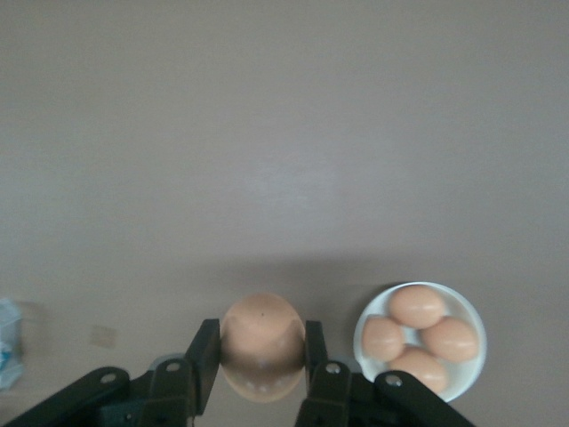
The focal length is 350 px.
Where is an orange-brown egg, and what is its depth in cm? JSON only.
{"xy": [261, 342], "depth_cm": 15.8}
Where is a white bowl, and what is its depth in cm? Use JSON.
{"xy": [472, 320], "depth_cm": 33.0}
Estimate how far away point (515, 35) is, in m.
0.368
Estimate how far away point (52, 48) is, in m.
0.402
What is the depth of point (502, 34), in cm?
36.8
